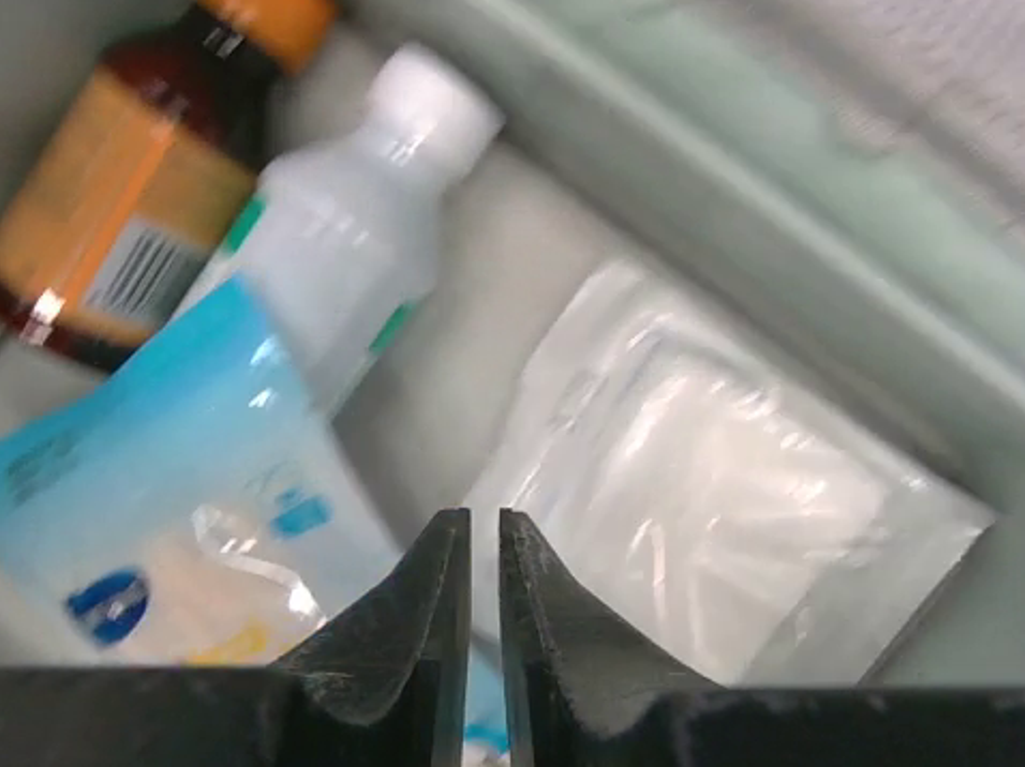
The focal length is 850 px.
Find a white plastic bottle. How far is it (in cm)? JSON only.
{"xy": [335, 245], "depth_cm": 17.5}
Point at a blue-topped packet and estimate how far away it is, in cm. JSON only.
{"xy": [183, 510], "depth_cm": 18.4}
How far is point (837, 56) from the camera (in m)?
0.128
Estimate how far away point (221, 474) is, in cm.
18.1
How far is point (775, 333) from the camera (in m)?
0.211
